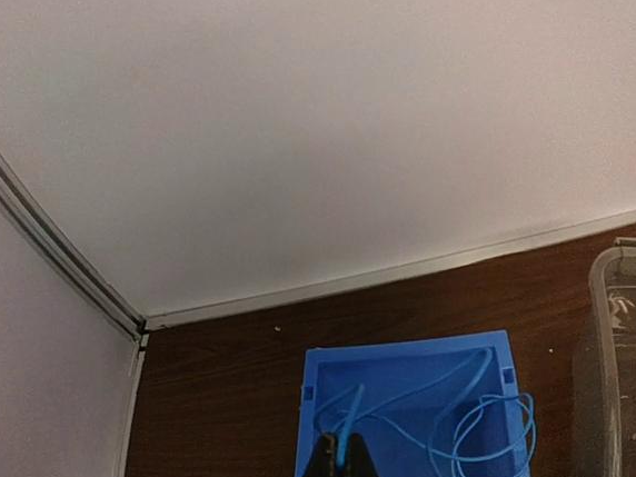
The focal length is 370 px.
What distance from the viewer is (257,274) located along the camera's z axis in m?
0.48

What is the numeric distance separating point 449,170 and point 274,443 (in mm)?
337

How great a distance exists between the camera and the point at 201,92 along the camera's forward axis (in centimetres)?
30.9

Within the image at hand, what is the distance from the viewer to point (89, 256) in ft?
1.45

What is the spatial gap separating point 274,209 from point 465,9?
0.908 feet

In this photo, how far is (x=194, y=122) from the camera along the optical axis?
1.078ft

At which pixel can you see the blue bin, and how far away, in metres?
(416, 361), 0.257 metres

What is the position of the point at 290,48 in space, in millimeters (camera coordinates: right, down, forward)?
(-24, -159, 286)

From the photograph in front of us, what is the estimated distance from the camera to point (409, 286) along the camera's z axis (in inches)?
17.19

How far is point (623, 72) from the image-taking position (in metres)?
0.28

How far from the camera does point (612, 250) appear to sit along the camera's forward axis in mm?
235

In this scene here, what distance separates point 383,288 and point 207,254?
0.22 metres

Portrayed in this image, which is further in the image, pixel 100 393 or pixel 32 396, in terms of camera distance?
pixel 100 393

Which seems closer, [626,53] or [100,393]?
[626,53]

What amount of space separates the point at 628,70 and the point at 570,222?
8.63 inches

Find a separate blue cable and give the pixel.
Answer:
(477,423)

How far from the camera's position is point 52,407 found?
33.4cm

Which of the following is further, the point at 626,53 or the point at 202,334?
the point at 202,334

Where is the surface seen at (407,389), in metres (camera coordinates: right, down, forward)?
(0.074, 0.125, 0.287)
